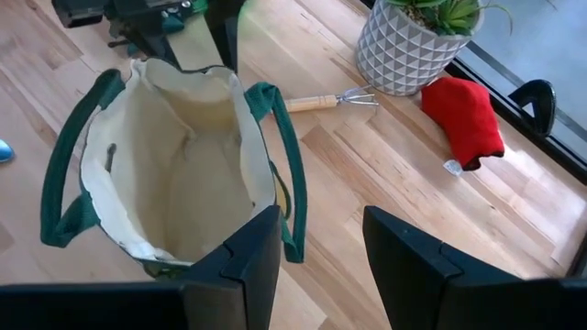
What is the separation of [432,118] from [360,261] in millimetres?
249

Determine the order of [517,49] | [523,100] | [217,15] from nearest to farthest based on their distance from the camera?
1. [217,15]
2. [523,100]
3. [517,49]

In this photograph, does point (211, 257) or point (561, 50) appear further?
point (561, 50)

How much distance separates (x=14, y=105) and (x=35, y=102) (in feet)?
0.074

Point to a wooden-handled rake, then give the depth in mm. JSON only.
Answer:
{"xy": [332, 101], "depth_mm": 418}

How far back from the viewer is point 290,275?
13.63 inches

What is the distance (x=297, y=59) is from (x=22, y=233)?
0.409m

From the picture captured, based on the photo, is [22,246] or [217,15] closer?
[217,15]

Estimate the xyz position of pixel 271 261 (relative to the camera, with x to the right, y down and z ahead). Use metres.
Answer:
(-0.008, 0.027, 0.084)

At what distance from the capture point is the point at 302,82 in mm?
448

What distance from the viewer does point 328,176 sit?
1.311 ft

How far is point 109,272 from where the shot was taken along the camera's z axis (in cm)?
31.8

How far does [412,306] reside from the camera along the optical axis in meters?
0.072

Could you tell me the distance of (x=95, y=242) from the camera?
32.7 centimetres

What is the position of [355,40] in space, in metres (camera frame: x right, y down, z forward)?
(0.095, -0.208, 0.493)

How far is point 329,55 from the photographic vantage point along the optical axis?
474mm

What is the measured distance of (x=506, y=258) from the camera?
1.294ft

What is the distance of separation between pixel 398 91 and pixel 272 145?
0.207 m
